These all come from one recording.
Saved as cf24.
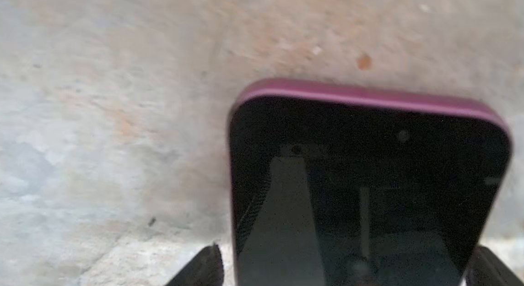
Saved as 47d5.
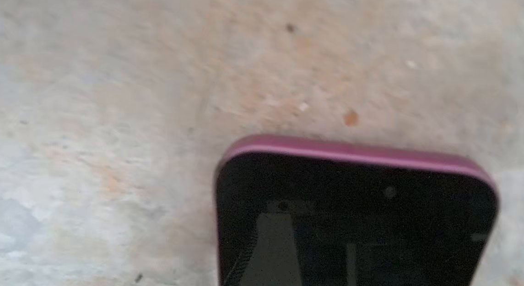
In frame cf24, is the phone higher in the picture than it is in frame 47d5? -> yes
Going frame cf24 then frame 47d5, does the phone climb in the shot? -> no
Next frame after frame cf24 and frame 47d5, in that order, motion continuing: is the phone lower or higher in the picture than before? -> lower
